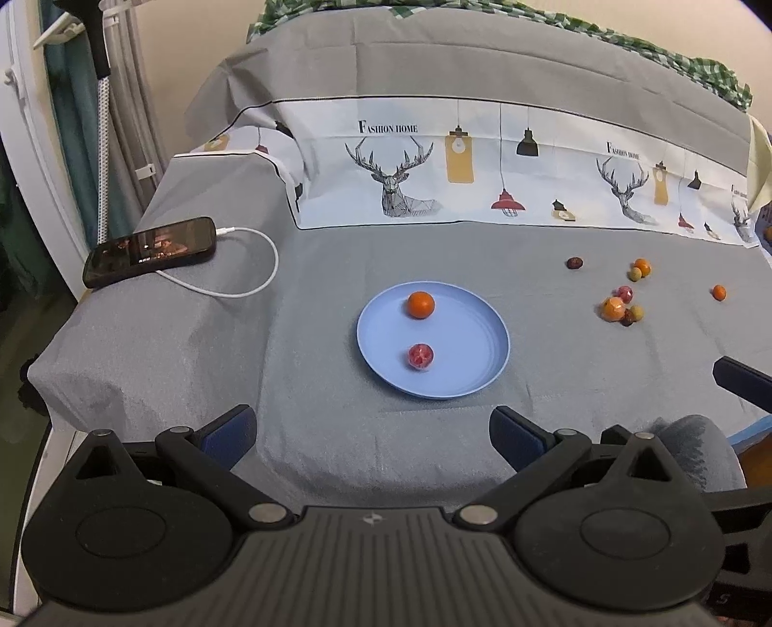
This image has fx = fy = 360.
[request] If the phone and the orange tangerine near (421, 304) swapped places, would the phone look bigger to the camera afterward?
[reply] no
[request] After mirroring the image horizontally, which of the two has the larger x coordinate, the red fruit near (420, 356) or the phone?
[reply] the phone
[request] After rotating the image a quarter turn to the right, would the phone sit above or below the red fruit near (420, 356)?
[reply] above
[request] If the robot collected items in top-down order as shown in the photo, which of the phone or the red fruit near (420, 356) would be collected later?
[reply] the red fruit
